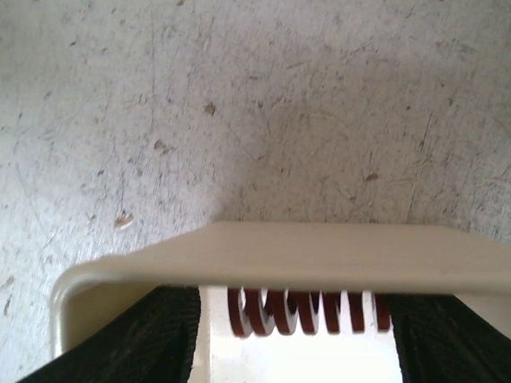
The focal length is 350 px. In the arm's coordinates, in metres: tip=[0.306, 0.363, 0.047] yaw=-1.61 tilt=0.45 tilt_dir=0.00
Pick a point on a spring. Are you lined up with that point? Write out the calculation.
Spring: at (306, 309)
Going straight down, the gripper lands at: (291, 254)
Error right in the image ≈ 0.005 m
Error up in the image ≈ -0.014 m
Image right, in the arm's axes = (cos(yaw), sin(yaw)) = (cos(-1.61), sin(-1.61)) = (-0.039, -0.999)
Image up, in the arm's axes = (-sin(yaw), cos(yaw)) = (0.999, -0.039)
Move = error right · image right + error up · image up = 0.005 · (-0.039, -0.999) + (-0.014) · (0.999, -0.039) = (-0.014, -0.004) m
Target = tip + move = (0.306, 0.363) + (-0.014, -0.004) = (0.292, 0.359) m
Length of the move = √((-0.014)² + (-0.004)²) = 0.015 m
Lined up (within 0.02 m)? 0.015 < 0.02, so yes
